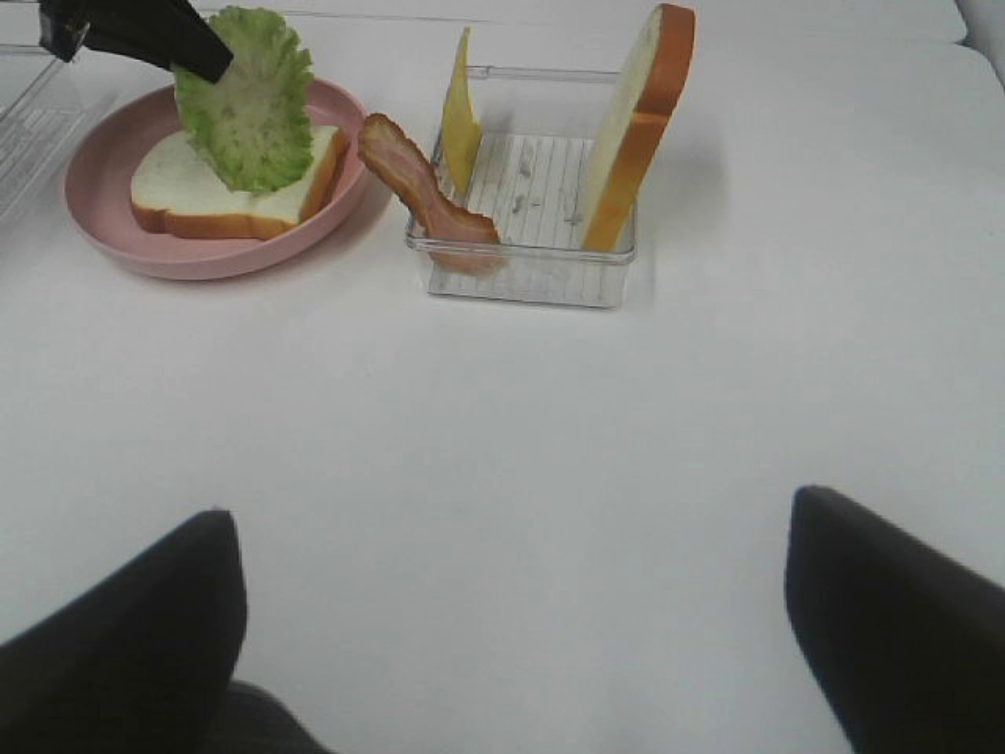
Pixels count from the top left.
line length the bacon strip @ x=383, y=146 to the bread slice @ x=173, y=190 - 16.6 centimetres
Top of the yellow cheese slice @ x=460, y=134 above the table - 7.5 centimetres
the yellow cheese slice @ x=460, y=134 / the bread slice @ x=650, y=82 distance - 16.4 centimetres
